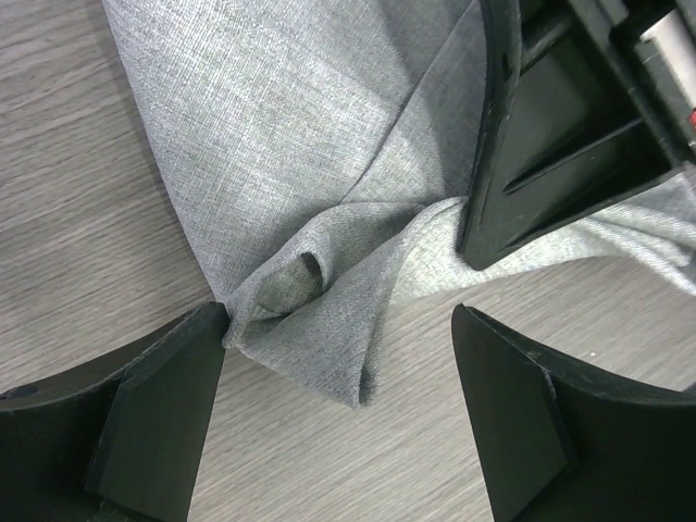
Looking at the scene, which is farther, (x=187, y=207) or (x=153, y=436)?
(x=187, y=207)

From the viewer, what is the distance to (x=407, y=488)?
0.209m

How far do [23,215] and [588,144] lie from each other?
0.200m

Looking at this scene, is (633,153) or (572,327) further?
(572,327)

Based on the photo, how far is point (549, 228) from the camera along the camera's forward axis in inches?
6.62

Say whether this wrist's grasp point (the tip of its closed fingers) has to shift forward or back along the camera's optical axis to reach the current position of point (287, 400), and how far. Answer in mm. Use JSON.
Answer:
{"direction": "forward", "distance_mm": 37}

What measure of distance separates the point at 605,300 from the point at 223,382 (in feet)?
0.667

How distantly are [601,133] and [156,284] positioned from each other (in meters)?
0.171

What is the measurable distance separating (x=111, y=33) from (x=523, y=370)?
17.3 cm

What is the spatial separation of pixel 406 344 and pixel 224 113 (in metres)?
0.126

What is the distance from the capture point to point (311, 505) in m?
0.195

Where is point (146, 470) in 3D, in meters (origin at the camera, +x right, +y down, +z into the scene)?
(-0.043, 0.044, 0.090)

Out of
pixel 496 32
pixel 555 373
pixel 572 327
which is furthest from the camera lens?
pixel 572 327

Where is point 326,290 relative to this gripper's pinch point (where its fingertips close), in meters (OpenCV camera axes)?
(-0.005, -0.007, 0.018)

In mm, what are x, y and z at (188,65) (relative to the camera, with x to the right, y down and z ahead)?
(-57, -71, 151)

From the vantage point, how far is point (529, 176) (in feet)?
0.523

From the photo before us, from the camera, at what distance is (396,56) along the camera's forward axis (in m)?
0.182

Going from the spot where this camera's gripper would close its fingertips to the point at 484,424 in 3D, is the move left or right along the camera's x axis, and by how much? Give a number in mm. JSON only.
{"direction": "right", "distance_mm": 41}

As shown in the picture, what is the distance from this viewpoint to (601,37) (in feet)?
0.402

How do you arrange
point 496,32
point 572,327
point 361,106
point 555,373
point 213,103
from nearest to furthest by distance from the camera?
1. point 555,373
2. point 496,32
3. point 213,103
4. point 361,106
5. point 572,327

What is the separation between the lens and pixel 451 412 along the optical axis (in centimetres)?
21.2

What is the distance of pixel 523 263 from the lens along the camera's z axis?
0.652 feet

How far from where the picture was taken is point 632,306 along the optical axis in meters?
0.240

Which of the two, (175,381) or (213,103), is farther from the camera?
(213,103)

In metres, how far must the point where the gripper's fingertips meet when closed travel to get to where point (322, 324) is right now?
0.008

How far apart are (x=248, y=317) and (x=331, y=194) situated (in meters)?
0.062

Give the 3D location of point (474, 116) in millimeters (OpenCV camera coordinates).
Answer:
(56, -65, 188)
